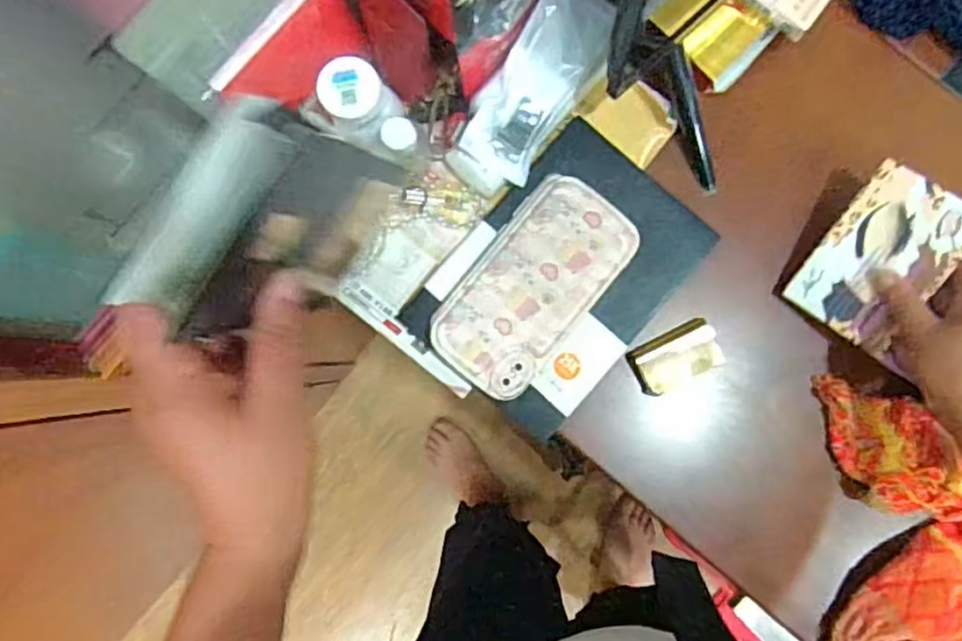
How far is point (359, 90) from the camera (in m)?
0.435
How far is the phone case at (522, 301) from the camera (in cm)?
50.0
